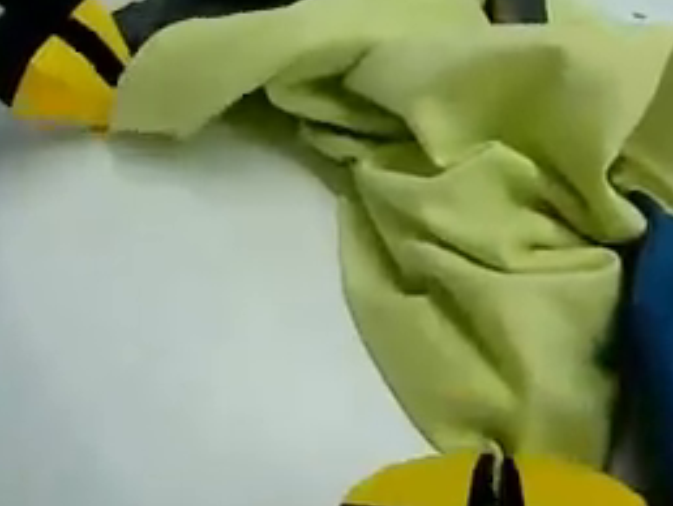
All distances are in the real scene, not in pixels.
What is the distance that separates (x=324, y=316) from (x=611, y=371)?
3.03 inches

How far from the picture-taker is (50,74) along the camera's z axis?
0.178 metres

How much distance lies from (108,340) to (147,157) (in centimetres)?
7.9

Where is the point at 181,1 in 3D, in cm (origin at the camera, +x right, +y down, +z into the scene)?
(-8.5, -12.2, 25.1)

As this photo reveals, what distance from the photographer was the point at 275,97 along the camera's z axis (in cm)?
18.6

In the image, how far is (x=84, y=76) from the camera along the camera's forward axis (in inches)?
7.46

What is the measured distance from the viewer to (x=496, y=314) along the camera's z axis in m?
0.124

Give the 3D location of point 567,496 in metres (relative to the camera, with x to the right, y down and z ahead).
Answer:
(0.037, 0.044, 0.083)

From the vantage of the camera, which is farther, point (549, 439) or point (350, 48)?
point (350, 48)

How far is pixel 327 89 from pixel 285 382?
0.322 ft

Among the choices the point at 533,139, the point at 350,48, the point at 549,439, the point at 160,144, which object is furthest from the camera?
the point at 160,144

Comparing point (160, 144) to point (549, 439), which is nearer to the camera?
point (549, 439)

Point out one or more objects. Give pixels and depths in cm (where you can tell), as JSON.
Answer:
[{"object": "garment", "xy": [530, 178], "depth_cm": 13.5}, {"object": "white table", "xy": [9, 335]}]

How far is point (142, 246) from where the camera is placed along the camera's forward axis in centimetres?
17.0

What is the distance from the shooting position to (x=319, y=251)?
0.553 feet

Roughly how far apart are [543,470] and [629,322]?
44mm

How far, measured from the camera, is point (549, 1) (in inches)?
10.52

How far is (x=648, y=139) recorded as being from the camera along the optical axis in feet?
0.475
